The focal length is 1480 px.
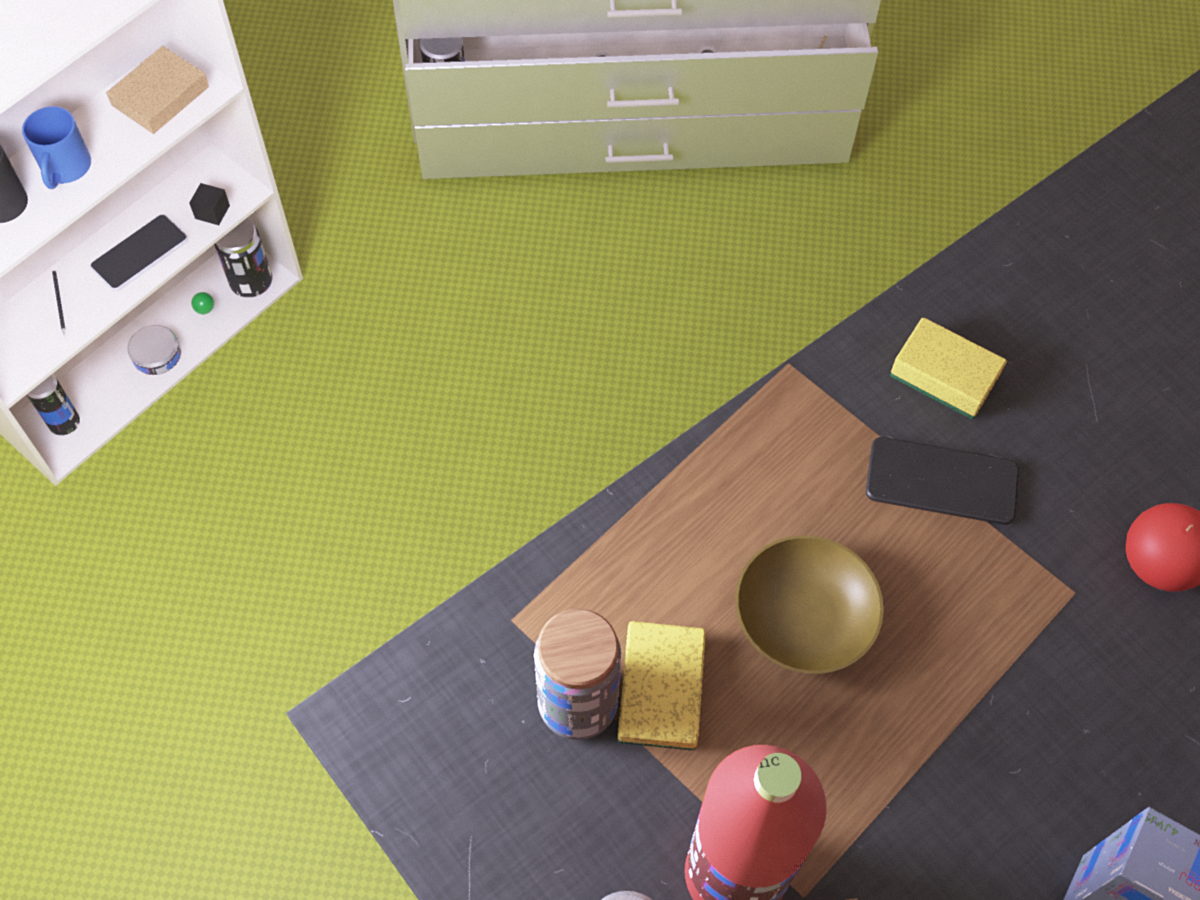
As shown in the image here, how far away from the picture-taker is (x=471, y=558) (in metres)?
2.393

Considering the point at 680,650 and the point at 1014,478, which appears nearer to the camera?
the point at 680,650

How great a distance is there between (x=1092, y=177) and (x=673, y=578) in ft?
2.228

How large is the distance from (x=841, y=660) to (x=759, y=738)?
0.339ft

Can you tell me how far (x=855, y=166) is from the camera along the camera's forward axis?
109.34 inches

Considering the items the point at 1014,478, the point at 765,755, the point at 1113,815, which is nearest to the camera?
the point at 765,755

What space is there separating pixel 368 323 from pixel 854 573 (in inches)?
55.61

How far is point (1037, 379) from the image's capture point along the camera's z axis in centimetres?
151.8

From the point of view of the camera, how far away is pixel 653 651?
134.8cm

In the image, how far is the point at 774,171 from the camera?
2.769 m

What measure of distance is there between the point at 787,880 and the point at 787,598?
32.4cm

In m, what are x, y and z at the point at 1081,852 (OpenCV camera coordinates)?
(0.421, 0.352, 1.293)

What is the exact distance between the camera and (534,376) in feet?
8.381

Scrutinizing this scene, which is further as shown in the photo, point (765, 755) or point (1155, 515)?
point (1155, 515)

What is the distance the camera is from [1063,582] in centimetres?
141.3

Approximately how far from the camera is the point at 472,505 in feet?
7.998

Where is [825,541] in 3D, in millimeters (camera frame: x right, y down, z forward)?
(213, 86, 1394)
